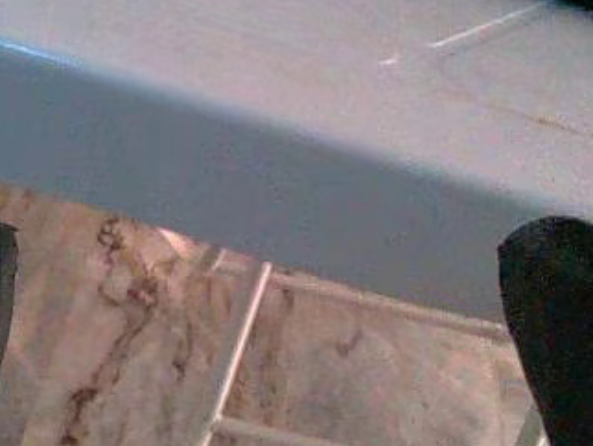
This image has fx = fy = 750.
Question: Which is at a greater distance from the camera, the spot at pixel [420, 83] or the spot at pixel [15, 380]? Answer in a sentence.
Answer: The spot at pixel [15, 380] is more distant.

Question: depth from camera for the spot at pixel [168, 410]
Give it in inches. Answer in a sentence.
Answer: Its depth is about 37.5 inches.

Question: Where along the depth axis is the spot at pixel [308, 352], counting from the camera, in inches? Tell me briefly.
Answer: Looks like 42.5 inches.

Question: Along the viewing direction, how far away is the spot at pixel [170, 251], in inches? Tell me briefly.
Answer: About 44.4 inches.

Question: Quick one: depth of the spot at pixel [455, 133], in inches? Answer in a sentence.
Answer: I'd say 7.2 inches.

Question: is the camera less than 100 inches away from the spot at pixel [328, 400]
Yes or no?
Answer: Yes

Question: What's the length of the vector from the spot at pixel [308, 352] to the spot at pixel [420, 83], in inches? Tell me briefly.
Answer: roughly 35.9 inches

